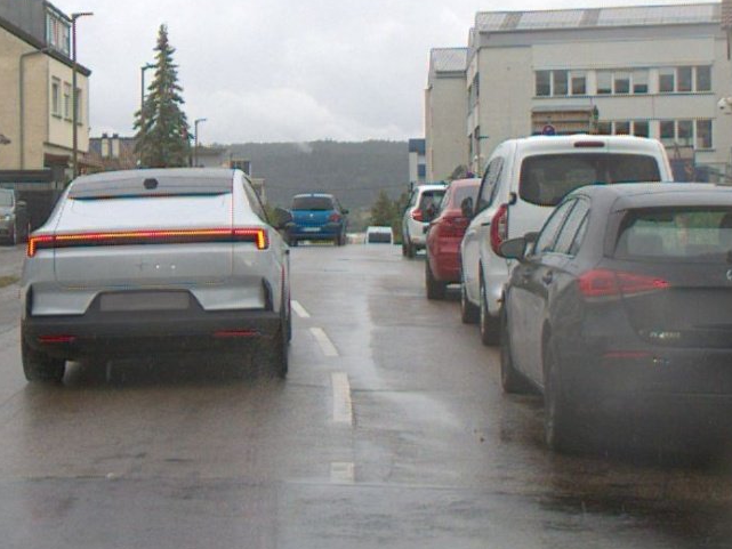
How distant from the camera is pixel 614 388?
390 inches

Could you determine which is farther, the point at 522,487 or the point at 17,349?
the point at 17,349

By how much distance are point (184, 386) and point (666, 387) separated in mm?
3953

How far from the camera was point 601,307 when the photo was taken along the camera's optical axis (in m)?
9.91

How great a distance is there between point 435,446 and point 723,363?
1.66 m

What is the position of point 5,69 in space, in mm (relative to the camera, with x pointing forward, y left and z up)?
(67502, 13429, 7254)

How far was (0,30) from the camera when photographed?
67.5 metres

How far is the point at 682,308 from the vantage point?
32.3 feet

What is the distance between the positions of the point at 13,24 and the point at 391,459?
5978 cm

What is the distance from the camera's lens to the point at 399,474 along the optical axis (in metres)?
9.44

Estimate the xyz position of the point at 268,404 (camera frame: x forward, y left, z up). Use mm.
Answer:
(12362, 650, -827)

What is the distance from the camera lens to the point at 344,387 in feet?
43.6

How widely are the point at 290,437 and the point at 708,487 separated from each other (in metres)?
2.33

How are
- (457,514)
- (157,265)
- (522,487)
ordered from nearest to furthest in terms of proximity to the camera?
(457,514) < (522,487) < (157,265)

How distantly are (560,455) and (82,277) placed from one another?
394 centimetres

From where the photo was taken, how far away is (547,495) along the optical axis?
915 cm

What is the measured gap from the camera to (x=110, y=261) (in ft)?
41.1

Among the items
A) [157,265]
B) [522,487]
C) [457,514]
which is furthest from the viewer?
[157,265]

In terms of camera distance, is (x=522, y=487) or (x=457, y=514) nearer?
(x=457, y=514)

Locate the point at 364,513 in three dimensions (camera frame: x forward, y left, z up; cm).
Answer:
(833, 1, -101)

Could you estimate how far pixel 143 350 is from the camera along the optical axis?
1260 cm

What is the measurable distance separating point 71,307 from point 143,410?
88 centimetres
